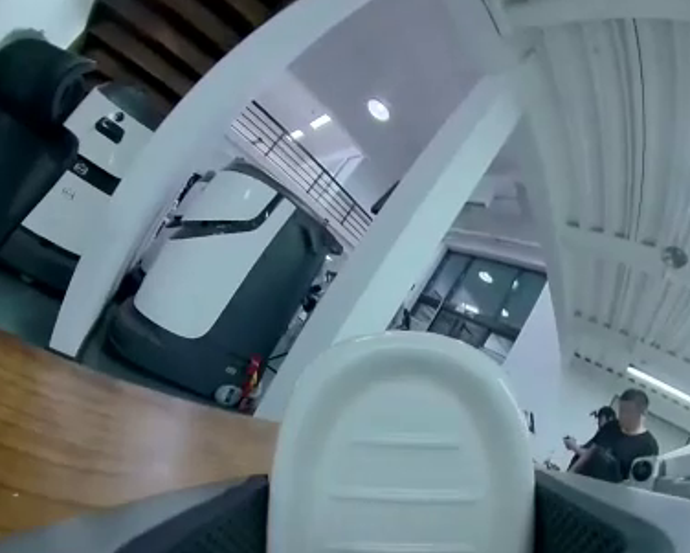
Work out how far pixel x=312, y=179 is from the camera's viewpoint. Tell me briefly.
Along the camera's viewing axis, pixel x=312, y=179 is 725.6 centimetres out.
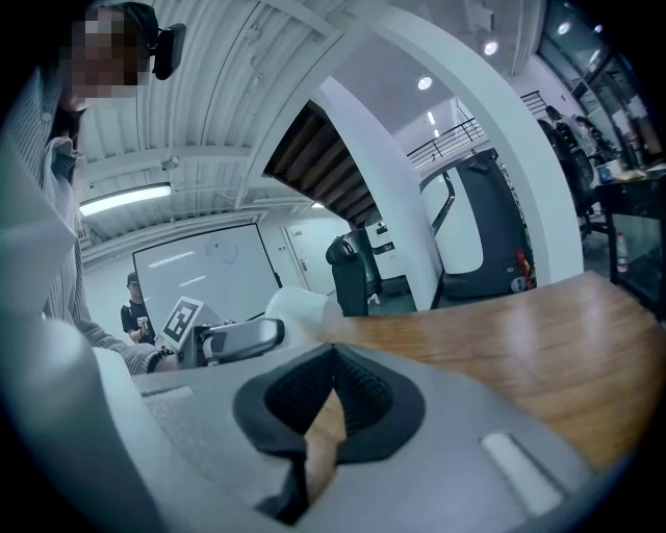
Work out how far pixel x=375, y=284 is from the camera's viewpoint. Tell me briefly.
Along the camera's viewing axis, pixel x=375, y=284 is 211.0 centimetres out.
